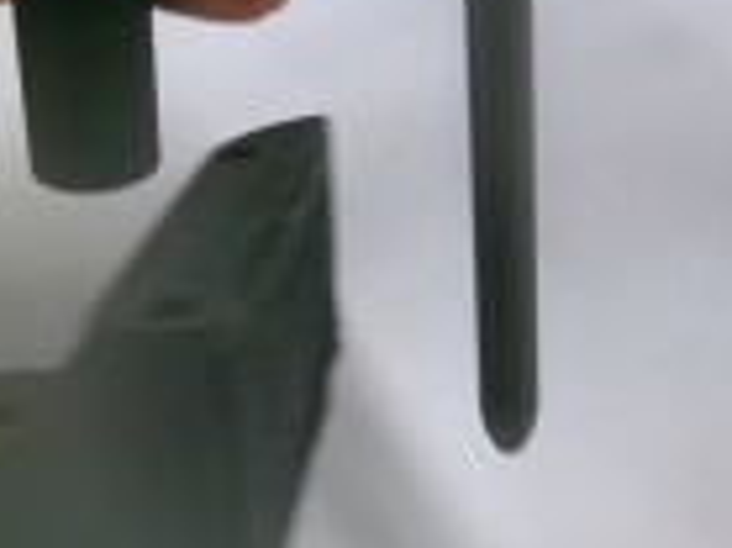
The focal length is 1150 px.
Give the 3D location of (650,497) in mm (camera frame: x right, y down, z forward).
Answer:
(50, 39, 202)

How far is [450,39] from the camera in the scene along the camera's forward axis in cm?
35.3

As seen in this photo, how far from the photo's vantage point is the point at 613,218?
26.4 cm

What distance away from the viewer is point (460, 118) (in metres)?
0.31

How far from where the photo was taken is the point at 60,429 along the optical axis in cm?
7.3

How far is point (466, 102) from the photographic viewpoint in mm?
320

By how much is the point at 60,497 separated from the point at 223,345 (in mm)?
13

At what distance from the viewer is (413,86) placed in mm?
335

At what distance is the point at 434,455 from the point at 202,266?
14.9 centimetres

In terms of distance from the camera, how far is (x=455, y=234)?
0.899 feet

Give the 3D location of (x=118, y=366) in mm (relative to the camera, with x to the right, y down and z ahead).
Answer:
(-15, 5, 75)

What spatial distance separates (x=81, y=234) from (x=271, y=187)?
0.762ft

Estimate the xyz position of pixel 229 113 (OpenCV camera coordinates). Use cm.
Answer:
(-4.0, -4.9, 34.7)

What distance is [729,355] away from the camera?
223 mm

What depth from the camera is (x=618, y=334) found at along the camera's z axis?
23.5 centimetres

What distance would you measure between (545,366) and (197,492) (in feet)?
0.53
